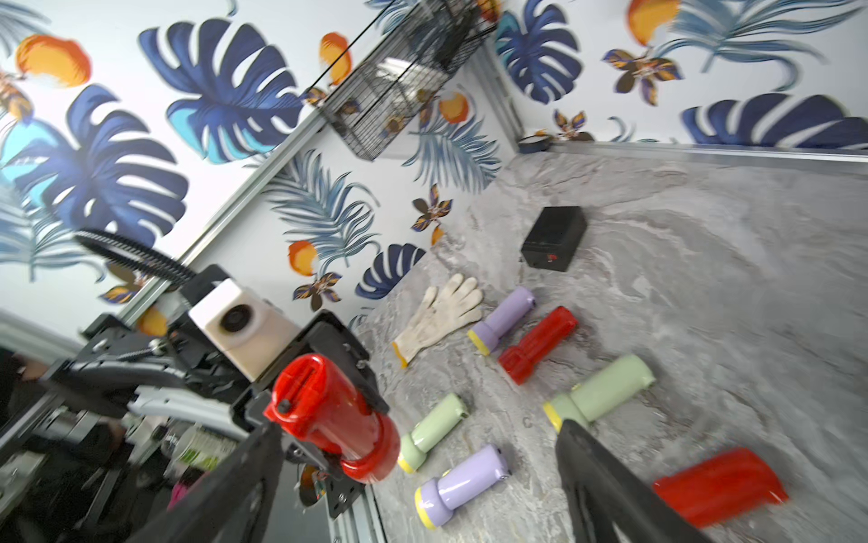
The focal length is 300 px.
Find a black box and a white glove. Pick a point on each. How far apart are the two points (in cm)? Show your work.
Black box: pixel (559, 229), depth ~ 50.8 cm
White glove: pixel (438, 317), depth ~ 62.3 cm
Gap across the image ~ 25.0 cm
Depth gap = 62.3 - 50.8 = 11.5 cm
Straight-line distance = sqrt(gap across the image**2 + depth gap**2) = sqrt(25.0**2 + 11.5**2) = 27.5 cm
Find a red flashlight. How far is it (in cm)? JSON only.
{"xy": [318, 406], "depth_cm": 14.9}
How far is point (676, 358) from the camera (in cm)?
34.7
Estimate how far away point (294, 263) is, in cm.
75.4
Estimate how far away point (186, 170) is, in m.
0.597
